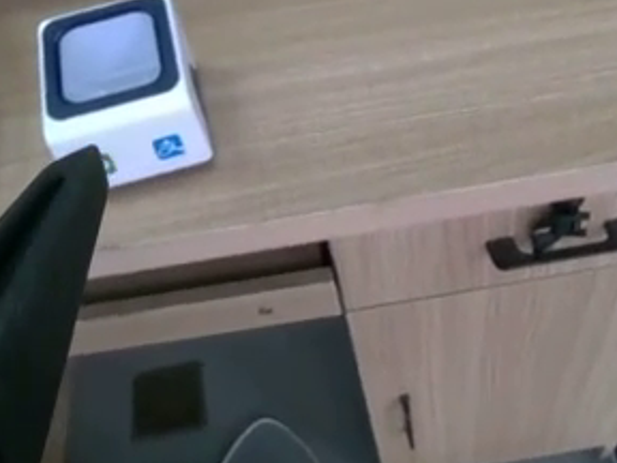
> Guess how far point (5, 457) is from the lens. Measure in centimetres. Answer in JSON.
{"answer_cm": 8.4}
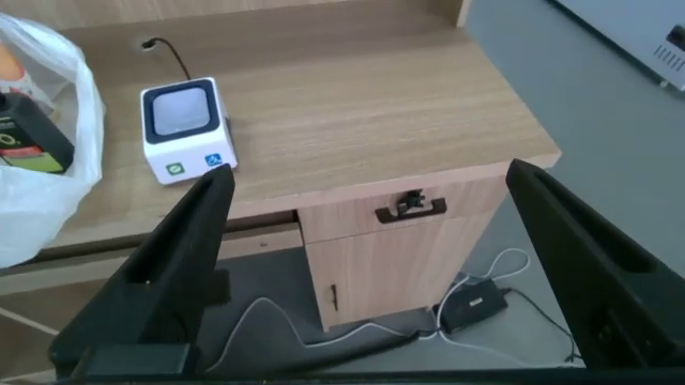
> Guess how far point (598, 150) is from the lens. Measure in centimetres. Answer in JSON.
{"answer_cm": 150.0}
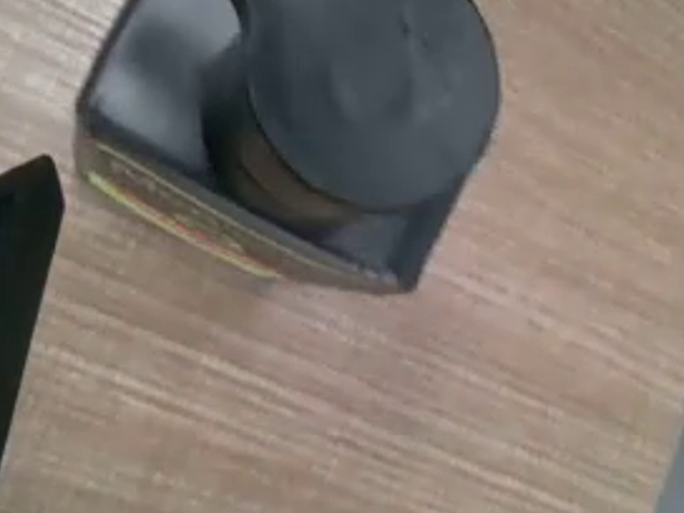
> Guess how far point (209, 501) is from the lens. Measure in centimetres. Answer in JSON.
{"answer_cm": 23.5}
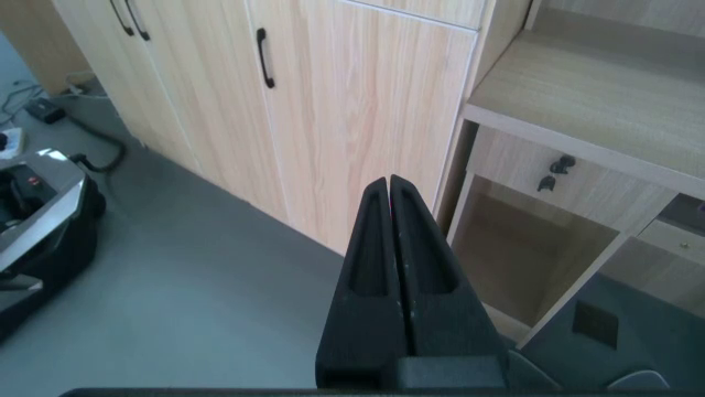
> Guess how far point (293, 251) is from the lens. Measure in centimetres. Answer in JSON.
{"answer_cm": 111.4}
